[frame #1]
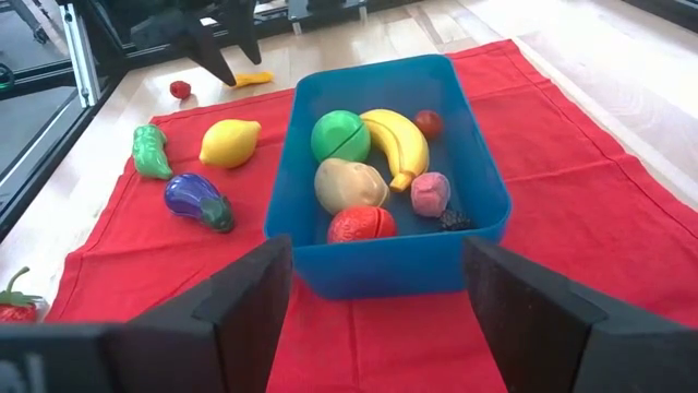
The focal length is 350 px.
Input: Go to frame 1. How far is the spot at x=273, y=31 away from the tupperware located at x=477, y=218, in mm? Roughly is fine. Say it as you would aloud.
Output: Four hundred eighty-two millimetres
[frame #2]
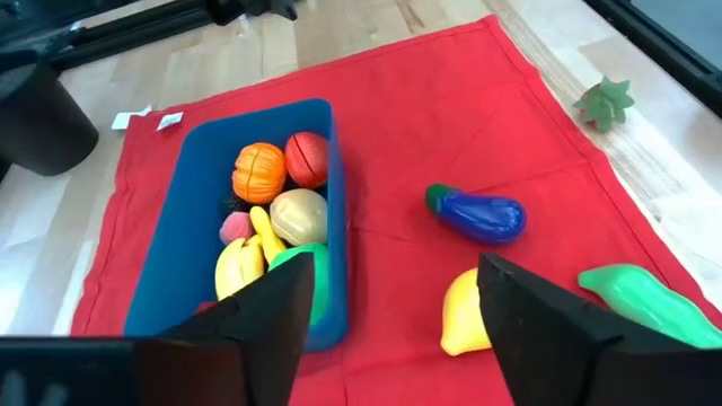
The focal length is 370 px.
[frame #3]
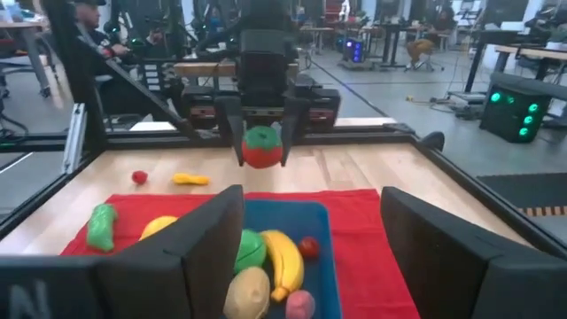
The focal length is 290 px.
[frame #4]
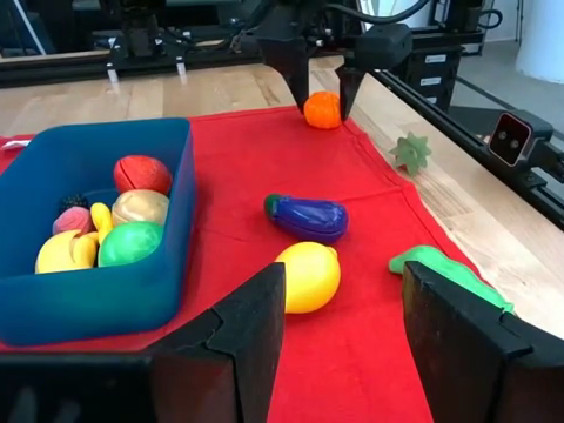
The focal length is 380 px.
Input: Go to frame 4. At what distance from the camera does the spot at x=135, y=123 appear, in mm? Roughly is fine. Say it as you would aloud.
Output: Three hundred forty-eight millimetres
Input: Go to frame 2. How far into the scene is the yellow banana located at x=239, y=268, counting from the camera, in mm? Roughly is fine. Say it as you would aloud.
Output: Two hundred fifty-three millimetres
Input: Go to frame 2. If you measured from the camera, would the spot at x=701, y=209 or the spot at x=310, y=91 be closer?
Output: The spot at x=701, y=209
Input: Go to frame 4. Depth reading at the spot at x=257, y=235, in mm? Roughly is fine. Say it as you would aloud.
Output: Three hundred twelve millimetres
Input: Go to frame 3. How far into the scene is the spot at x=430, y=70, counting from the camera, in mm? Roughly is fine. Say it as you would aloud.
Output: Four thousand nine hundred sixty-five millimetres
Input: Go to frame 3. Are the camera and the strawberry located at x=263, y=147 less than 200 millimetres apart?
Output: No
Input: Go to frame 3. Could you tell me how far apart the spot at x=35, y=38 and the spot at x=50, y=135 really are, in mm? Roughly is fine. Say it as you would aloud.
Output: Three thousand nine hundred fifty-seven millimetres
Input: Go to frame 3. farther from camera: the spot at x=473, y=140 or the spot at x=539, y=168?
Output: The spot at x=473, y=140
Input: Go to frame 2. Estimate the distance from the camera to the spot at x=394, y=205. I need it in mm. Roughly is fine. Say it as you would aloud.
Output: Two hundred ninety-four millimetres
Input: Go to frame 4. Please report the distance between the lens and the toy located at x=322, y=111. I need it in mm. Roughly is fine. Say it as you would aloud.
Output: Four hundred forty-five millimetres
